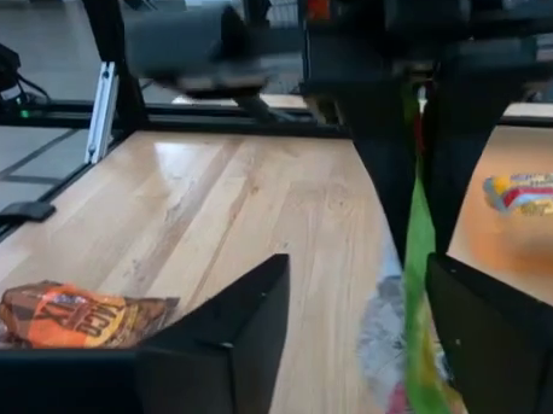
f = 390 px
Suppose the picture were reflected as in a mirror. Where would the brown packet at pixel column 53, row 314 sit relative to the gripper, right or left?
[A] right [B] left
Answer: A
Which direction of camera yaw, right or left, would take the brown packet at pixel column 53, row 314 farther from the middle of the image?
[A] left [B] right
Answer: B
